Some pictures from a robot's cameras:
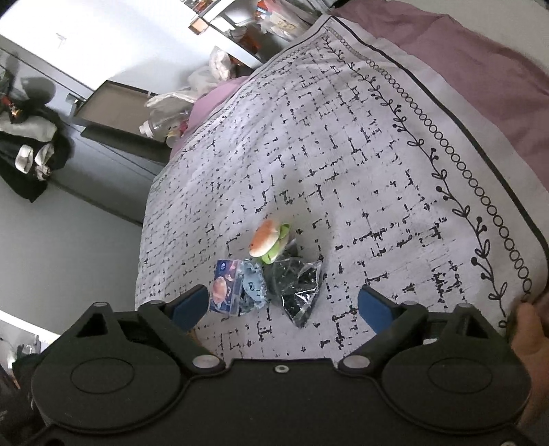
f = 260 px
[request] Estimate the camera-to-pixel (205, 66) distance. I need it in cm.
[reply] 87.7 cm.
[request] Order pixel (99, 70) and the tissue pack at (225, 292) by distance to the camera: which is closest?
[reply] The tissue pack at (225, 292) is closer.
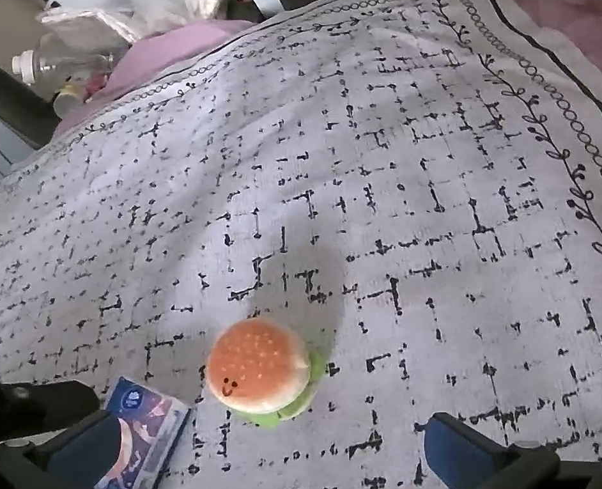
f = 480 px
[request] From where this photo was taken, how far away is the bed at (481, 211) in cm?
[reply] 26.9 cm from the camera.
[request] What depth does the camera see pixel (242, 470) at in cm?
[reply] It's about 22.1 cm away.
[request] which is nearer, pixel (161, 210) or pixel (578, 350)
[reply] Pixel (578, 350).
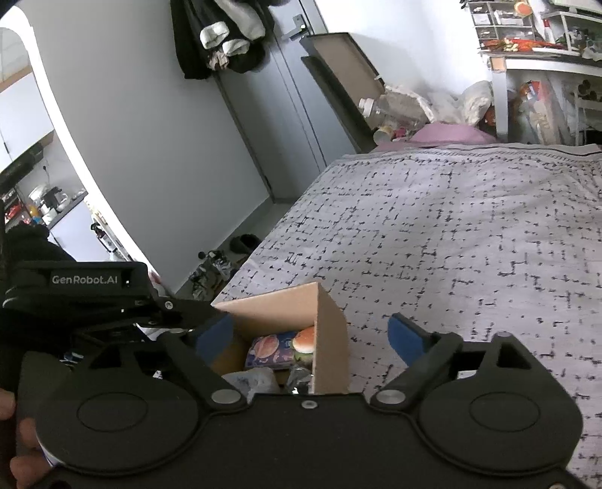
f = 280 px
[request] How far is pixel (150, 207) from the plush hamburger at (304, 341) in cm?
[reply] Approximately 123.6 cm.
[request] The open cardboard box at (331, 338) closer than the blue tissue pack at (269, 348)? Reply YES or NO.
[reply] YES
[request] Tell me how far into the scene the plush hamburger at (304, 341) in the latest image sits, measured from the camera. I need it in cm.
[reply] 31.0 cm.
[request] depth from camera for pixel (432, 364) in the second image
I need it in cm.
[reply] The depth is 22.0 cm.
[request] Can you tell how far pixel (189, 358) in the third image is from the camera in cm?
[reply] It's roughly 7.1 cm from the lens.
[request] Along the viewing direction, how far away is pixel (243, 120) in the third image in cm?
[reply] Close to 155.8 cm.
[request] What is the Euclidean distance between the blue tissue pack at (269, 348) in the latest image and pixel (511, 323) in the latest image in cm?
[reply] Just about 29.6 cm.
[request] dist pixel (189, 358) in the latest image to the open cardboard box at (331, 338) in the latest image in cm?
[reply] Just about 22.1 cm.
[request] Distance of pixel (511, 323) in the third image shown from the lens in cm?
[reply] It's about 24.6 cm away.
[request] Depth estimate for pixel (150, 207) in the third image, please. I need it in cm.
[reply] Roughly 122.1 cm.
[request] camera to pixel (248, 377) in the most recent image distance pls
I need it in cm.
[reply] Roughly 28.1 cm from the viewpoint.
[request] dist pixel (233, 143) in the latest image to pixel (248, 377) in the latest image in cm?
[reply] It comes to 158.0 cm.
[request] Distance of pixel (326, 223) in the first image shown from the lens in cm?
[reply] Looks like 27.4 cm.
